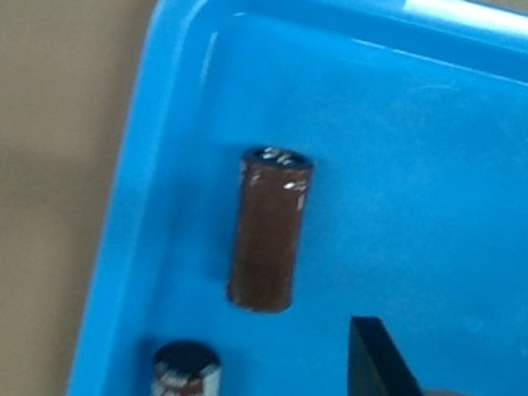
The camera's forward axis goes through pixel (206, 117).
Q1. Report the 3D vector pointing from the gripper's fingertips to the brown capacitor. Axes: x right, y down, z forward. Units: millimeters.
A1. 35, -19, 73

